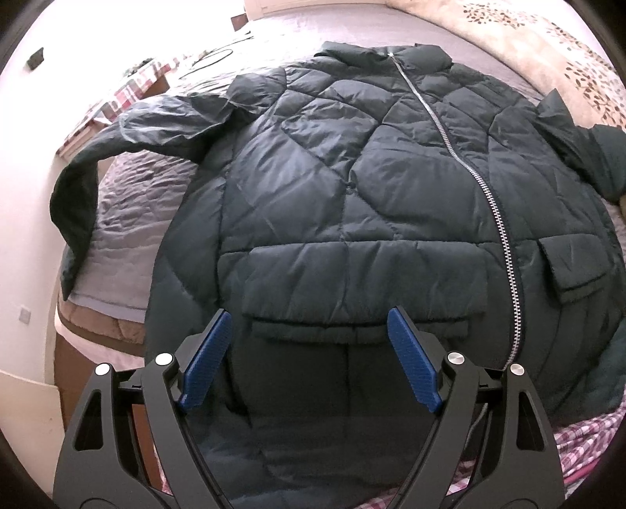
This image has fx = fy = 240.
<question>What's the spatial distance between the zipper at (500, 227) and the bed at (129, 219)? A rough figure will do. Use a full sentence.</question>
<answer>The distance of the zipper at (500, 227) from the bed at (129, 219) is about 0.41 meters.</answer>
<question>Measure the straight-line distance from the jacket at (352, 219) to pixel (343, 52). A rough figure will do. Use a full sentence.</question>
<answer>Measured in 3D, the distance from the jacket at (352, 219) to pixel (343, 52) is 0.34 meters.</answer>
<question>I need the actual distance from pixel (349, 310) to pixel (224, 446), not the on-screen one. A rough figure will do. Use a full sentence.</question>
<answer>In the real scene, pixel (349, 310) and pixel (224, 446) are separated by 0.14 meters, point to point.</answer>
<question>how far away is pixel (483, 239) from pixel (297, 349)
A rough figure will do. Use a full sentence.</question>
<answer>The vector from pixel (297, 349) to pixel (483, 239) has a length of 0.14 meters.</answer>
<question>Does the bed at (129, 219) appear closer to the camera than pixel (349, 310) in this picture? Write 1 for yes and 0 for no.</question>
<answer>0</answer>
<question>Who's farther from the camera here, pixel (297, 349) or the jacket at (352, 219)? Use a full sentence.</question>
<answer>In this photo, of pixel (297, 349) and the jacket at (352, 219), the more distant one is the jacket at (352, 219).</answer>
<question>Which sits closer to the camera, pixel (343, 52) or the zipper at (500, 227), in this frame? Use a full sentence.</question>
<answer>For pixel (343, 52) versus the zipper at (500, 227), closer to the camera is the zipper at (500, 227).</answer>
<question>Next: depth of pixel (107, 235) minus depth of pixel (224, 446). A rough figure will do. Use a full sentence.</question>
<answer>The depth of pixel (107, 235) minus the depth of pixel (224, 446) comes out to 0.12 meters.</answer>
